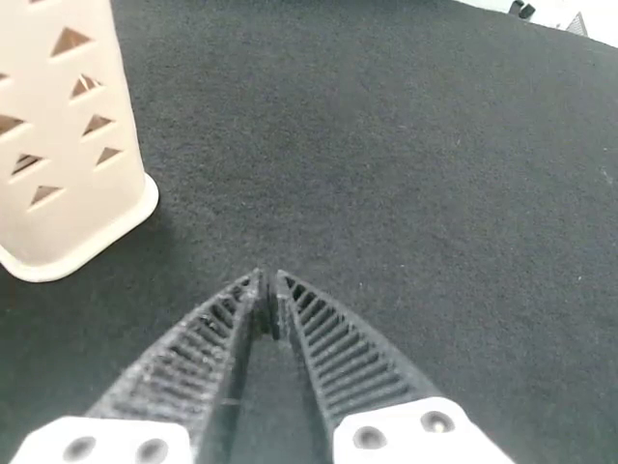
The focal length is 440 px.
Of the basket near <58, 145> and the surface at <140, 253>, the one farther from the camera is the surface at <140, 253>.
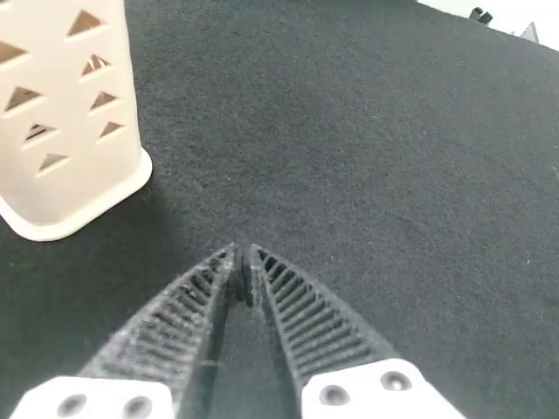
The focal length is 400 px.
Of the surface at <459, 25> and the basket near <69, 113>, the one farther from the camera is the surface at <459, 25>.
